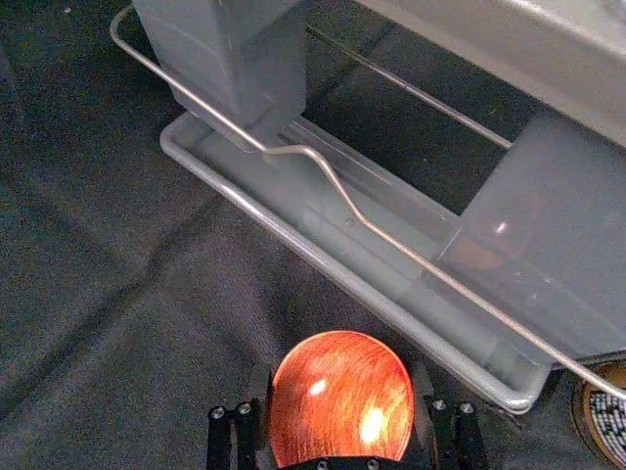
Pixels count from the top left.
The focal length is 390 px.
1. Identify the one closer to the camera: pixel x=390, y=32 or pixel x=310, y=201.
Pixel x=310, y=201
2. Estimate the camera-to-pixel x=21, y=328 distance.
7.7 in
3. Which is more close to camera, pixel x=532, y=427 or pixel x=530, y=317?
Pixel x=530, y=317
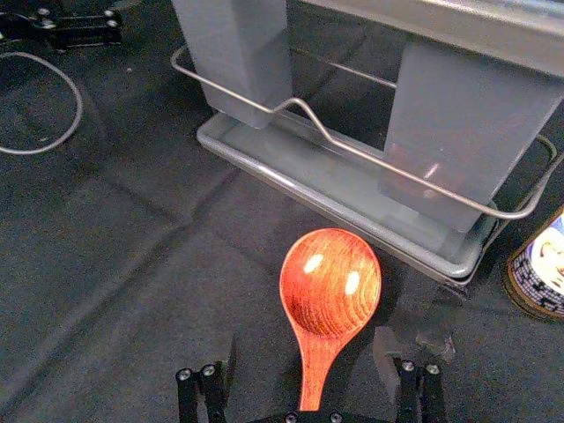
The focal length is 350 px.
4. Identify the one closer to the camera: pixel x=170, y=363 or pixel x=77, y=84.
Pixel x=170, y=363
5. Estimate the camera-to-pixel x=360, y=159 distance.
10.7 in
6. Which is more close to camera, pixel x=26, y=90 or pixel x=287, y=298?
Pixel x=287, y=298
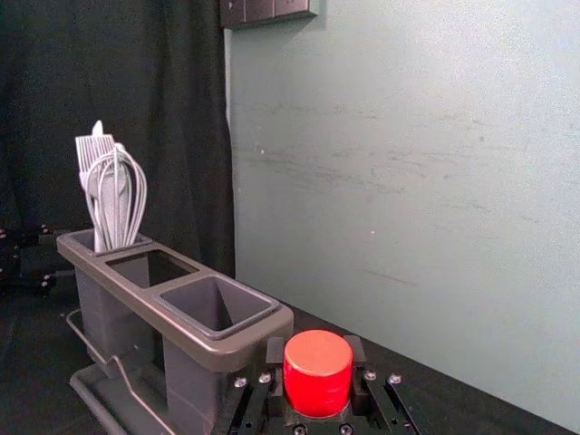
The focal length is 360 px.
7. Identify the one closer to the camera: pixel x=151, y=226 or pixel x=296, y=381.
Pixel x=296, y=381
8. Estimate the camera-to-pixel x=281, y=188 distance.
35.1 in
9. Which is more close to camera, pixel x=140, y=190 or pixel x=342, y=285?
Pixel x=140, y=190
